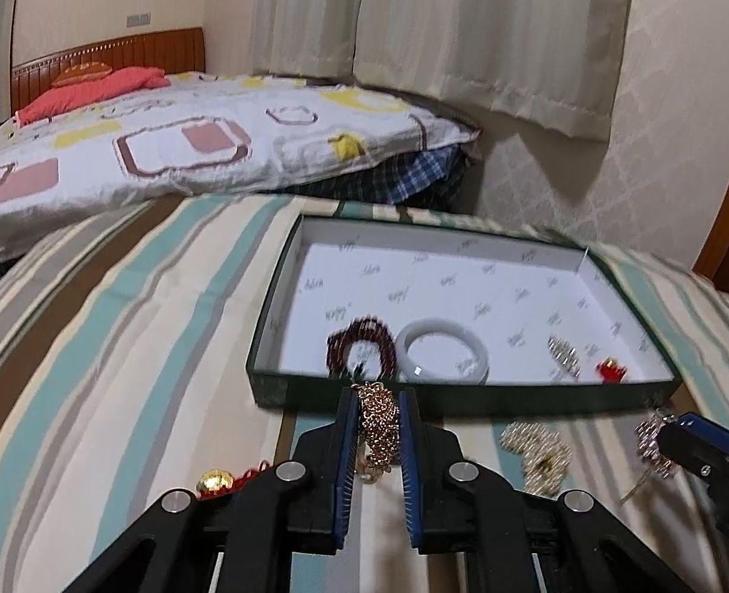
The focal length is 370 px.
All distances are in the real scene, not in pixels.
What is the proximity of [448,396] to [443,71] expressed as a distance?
939 mm

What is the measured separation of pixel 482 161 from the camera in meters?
1.017

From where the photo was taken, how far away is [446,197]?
108.9cm

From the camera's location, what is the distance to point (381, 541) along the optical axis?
6.08 inches

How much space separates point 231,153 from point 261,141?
8.0 cm

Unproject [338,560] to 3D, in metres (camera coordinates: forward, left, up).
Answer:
(0.145, 0.014, -0.125)

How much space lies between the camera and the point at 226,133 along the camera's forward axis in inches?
25.79

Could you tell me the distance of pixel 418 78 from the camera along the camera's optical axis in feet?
3.080

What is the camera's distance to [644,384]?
0.206 m

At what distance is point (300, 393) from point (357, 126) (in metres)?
0.737

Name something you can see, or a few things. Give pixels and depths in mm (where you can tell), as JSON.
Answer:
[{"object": "dark red bead bracelet", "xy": [354, 335]}, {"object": "gold chain bracelet", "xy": [378, 433]}, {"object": "dark green box", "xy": [456, 395], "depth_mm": 204}, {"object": "bed", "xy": [167, 148], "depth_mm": 567}, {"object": "silver brooch", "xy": [563, 356], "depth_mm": 267}, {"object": "white bangle", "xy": [445, 351]}]

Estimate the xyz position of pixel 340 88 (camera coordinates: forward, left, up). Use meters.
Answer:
(1.083, 0.082, 0.680)

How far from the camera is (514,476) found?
0.187 metres

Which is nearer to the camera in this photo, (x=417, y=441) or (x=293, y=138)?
(x=417, y=441)

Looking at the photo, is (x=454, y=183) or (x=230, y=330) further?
(x=454, y=183)

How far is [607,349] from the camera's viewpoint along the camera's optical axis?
285 millimetres

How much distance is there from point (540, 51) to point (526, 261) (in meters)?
0.676

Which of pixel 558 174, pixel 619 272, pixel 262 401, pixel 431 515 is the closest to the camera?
pixel 431 515
